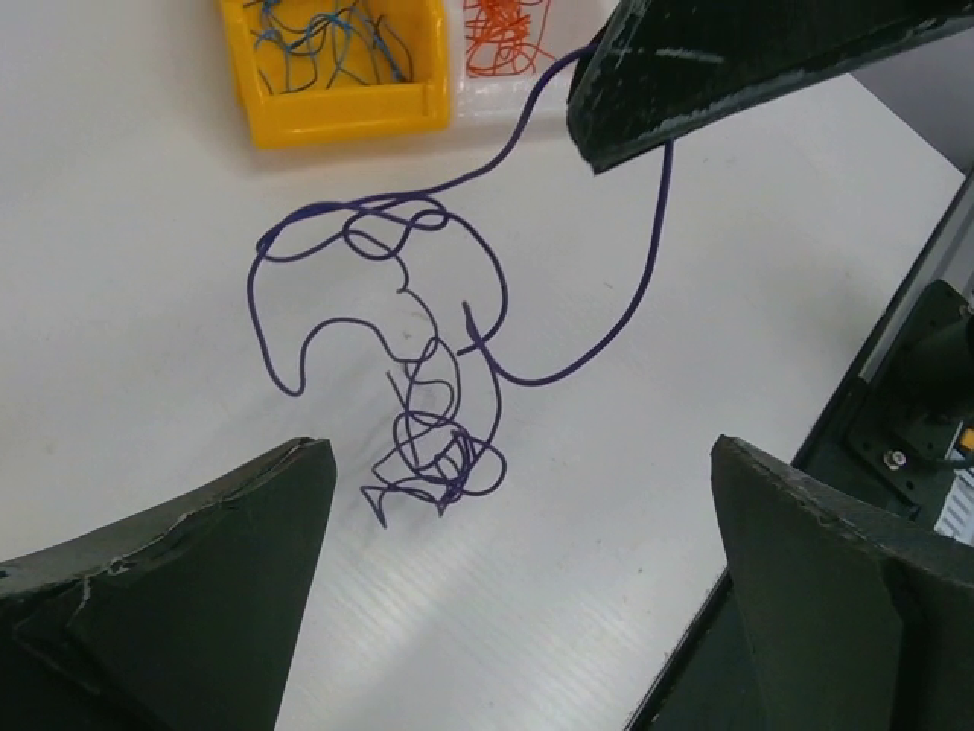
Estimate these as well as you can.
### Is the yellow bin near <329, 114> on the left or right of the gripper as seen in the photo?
left

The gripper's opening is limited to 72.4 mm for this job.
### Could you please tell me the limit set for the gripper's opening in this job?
72.4 mm

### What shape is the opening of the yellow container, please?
It looks roughly rectangular.

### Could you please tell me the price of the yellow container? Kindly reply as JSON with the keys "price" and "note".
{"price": null, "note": "The price can't be told from the photo."}

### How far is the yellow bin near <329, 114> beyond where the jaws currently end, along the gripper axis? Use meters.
approx. 0.279 m

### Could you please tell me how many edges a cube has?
12 edges

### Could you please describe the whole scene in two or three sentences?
A tangled dark purple string lies on a white surface, with part of it raised up to a dark gripper jaw at the upper right. Behind it are a yellow container holding blue strands and a pale container holding orange-red strands. More dark jaws reach in from the lower corners, and some dark equipment is visible along the right side.

